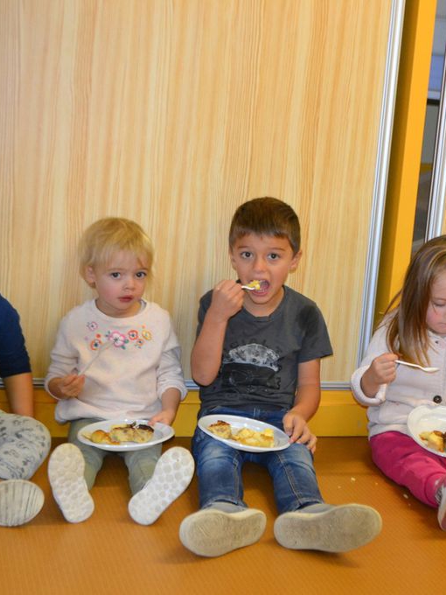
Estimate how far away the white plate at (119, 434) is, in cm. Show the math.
Endpoints: (76, 436), (173, 436)
True size: about 26.1 cm
Apparent size = 173 - 76 = 97 px
Focal length: about 780 px
Depth = focal length * true size / apparent size = 780 * 26.1 / 97 = 209.9 cm
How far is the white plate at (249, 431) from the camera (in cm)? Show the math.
Endpoints: (196, 422), (289, 445)
True size: about 26.5 cm
Apparent size = sqrt((289 - 196)^2 + (445 - 422)^2) = 96 px
Depth = focal length * true size / apparent size = 780 * 26.5 / 96 = 215.3 cm
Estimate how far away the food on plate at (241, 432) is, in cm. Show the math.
Endpoints: (208, 428), (275, 440)
True size: about 18.2 cm
Apparent size = sqrt((275 - 208)^2 + (440 - 428)^2) = 68 px
Depth = focal length * true size / apparent size = 780 * 18.2 / 68 = 208.8 cm
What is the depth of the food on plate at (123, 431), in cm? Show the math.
Endpoints: (83, 435), (154, 431)
True size: about 18.9 cm
Apparent size = sqrt((154 - 83)^2 + (435 - 431)^2) = 71 px
Depth = focal length * true size / apparent size = 780 * 18.9 / 71 = 207.6 cm
